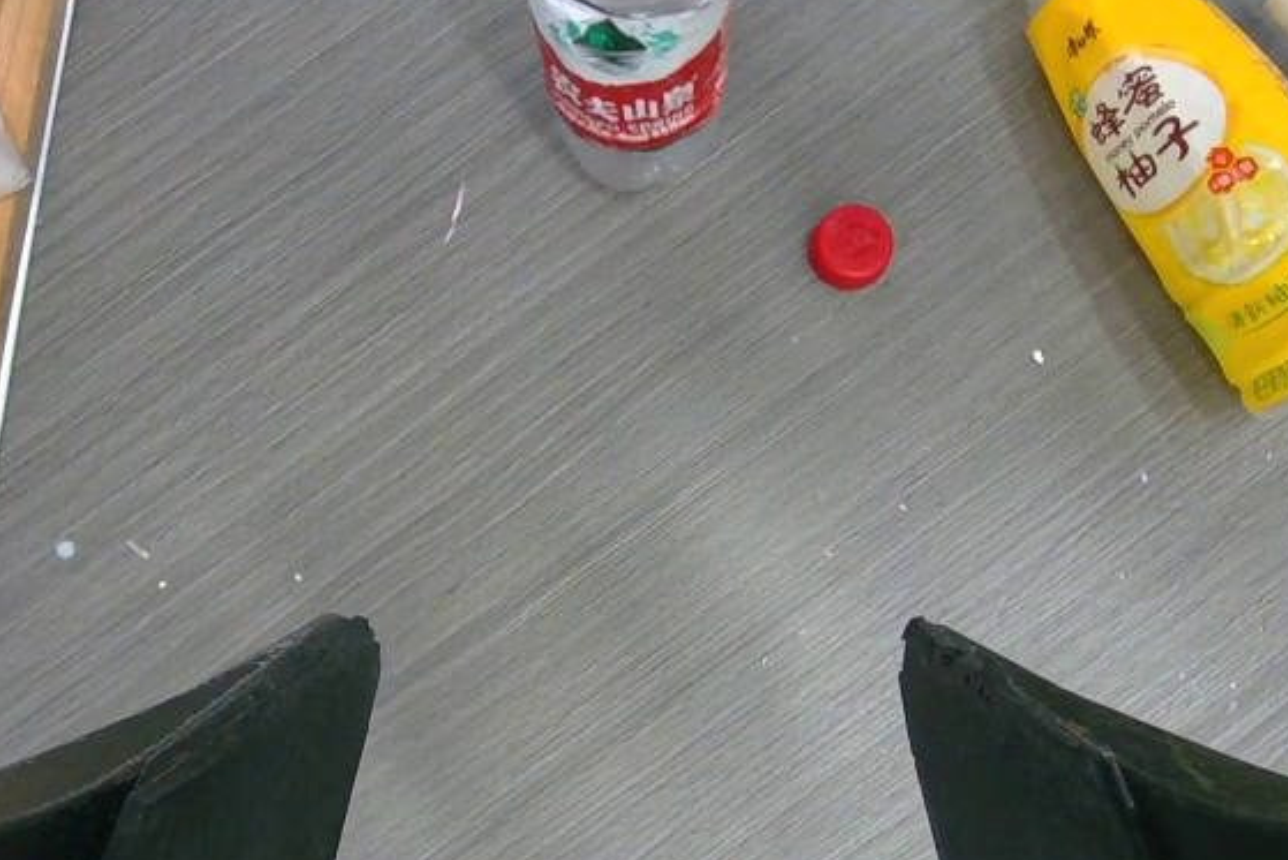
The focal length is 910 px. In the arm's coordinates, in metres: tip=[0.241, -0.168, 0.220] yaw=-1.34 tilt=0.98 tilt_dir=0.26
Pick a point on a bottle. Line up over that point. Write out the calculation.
Bottle: pixel (637, 40)
Where the gripper would land: (663, 631)
Gap right in the image ≈ -0.004 m
Gap up in the image ≈ 0.164 m
Image right, in the arm's axes = (cos(yaw), sin(yaw)) = (cos(-1.34), sin(-1.34)) = (0.229, -0.973)
Image up, in the arm's axes = (-sin(yaw), cos(yaw)) = (0.973, 0.229)
Move = gap right · image right + gap up · image up = -0.004 · (0.229, -0.973) + 0.164 · (0.973, 0.229) = (0.159, 0.041) m
Goal = tip + move = (0.241, -0.168) + (0.159, 0.041) = (0.400, -0.127) m
Distance to move = √(0.159² + 0.041²) = 0.164 m
Lined up to begin with (within 0.02 m)? 0.164 ≥ 0.02, so no
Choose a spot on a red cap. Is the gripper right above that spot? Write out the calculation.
Red cap: pixel (851, 247)
Where the gripper would land: (663, 631)
Gap right in the image ≈ 0.073 m
Gap up in the image ≈ 0.146 m
Image right, in the arm's axes = (cos(yaw), sin(yaw)) = (cos(-1.34), sin(-1.34)) = (0.229, -0.973)
Image up, in the arm's axes = (-sin(yaw), cos(yaw)) = (0.973, 0.229)
Move = gap right · image right + gap up · image up = 0.073 · (0.229, -0.973) + 0.146 · (0.973, 0.229) = (0.159, -0.038) m
Goal = tip + move = (0.241, -0.168) + (0.159, -0.038) = (0.400, -0.206) m
Distance to move = √(0.159² + (-0.038)²) = 0.163 m
Lined up (within 0.02 m)? 0.163 ≥ 0.02, so no
